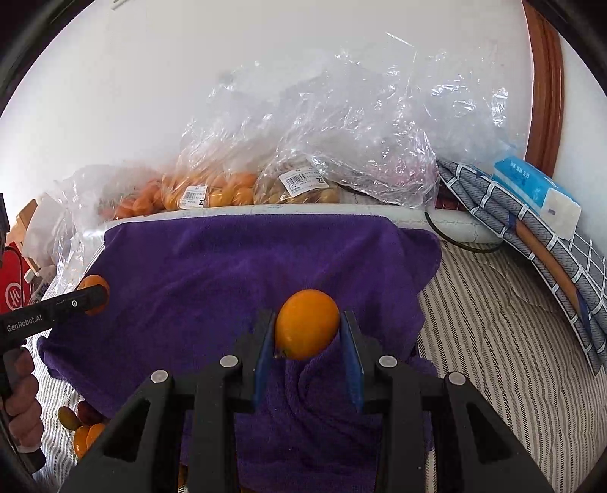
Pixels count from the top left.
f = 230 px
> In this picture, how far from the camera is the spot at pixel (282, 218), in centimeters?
Roughly 21.8 centimeters.
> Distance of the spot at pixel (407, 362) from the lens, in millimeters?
That's 110 millimeters.
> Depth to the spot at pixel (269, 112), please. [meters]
I'd estimate 0.284 meters.
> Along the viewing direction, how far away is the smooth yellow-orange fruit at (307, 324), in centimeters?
10.1 centimeters from the camera.
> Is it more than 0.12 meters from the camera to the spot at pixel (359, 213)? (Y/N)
Y
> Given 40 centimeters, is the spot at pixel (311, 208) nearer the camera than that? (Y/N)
Y
